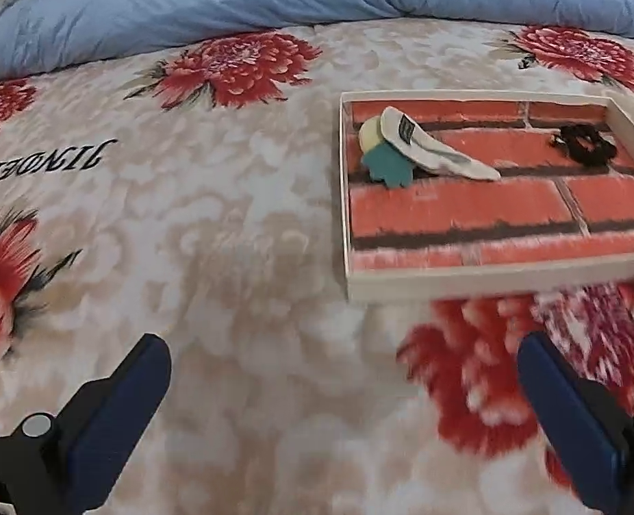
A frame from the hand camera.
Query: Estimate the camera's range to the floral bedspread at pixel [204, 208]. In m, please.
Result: 0.373 m
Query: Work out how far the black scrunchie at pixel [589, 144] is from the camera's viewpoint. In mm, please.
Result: 363 mm
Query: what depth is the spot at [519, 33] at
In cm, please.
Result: 60.0 cm
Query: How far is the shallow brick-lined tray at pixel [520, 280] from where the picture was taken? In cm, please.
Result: 26.8 cm
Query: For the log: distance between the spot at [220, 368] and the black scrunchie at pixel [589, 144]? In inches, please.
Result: 15.9 in
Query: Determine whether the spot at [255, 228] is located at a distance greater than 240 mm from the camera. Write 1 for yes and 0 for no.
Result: 1
